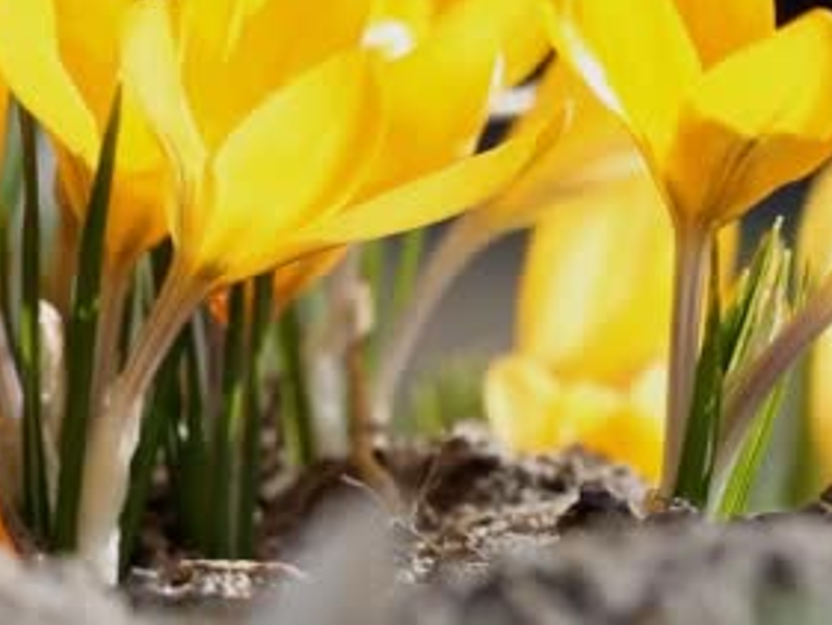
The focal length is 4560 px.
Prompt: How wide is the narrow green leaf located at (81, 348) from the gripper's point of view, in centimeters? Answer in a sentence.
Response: The true width of the narrow green leaf located at (81, 348) is 0.3 centimeters.

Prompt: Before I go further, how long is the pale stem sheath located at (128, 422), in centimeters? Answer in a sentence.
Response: The longest measurement of the pale stem sheath located at (128, 422) is around 3.0 centimeters.

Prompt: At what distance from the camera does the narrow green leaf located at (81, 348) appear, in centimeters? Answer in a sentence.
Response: Looking through the camera, the narrow green leaf located at (81, 348) is about 45.1 centimeters away.

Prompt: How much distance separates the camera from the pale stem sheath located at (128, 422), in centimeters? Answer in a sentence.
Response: Looking through the camera, the pale stem sheath located at (128, 422) is about 44.8 centimeters away.

